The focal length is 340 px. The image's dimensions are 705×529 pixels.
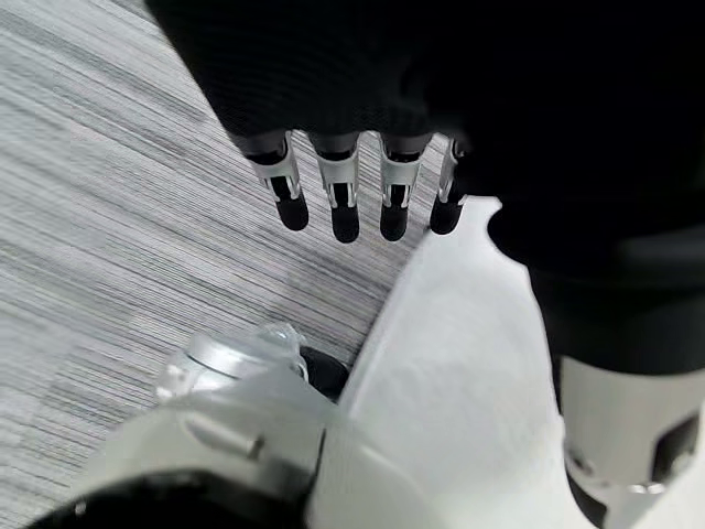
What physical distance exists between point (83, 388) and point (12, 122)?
42.0cm

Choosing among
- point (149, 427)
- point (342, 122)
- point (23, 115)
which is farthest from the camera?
point (23, 115)

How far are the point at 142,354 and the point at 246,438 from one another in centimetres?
49.6

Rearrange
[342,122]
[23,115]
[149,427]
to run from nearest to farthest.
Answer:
[342,122]
[149,427]
[23,115]

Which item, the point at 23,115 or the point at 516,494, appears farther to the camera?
the point at 23,115

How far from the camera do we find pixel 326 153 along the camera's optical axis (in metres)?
0.131

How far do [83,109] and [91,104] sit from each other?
0.052 ft

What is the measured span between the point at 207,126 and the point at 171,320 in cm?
31.7

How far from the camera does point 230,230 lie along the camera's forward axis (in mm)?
567

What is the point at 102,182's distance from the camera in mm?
539

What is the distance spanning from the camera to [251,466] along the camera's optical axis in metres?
0.148

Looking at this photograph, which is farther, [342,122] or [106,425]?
[106,425]

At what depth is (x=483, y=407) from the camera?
22.8 cm

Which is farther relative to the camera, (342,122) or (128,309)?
(128,309)

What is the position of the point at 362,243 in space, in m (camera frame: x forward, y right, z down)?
(0.598, 0.005, -0.072)

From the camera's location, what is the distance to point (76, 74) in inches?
20.74

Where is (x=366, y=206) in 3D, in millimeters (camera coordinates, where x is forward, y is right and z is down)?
(594, 11, -134)

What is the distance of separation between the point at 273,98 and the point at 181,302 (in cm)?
56.6

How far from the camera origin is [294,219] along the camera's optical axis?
172 mm

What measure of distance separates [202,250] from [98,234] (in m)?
0.154

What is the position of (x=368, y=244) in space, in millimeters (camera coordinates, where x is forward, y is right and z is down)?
(599, 15, -70)

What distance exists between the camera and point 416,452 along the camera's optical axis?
22.0 centimetres

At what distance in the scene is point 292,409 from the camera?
19.3 centimetres
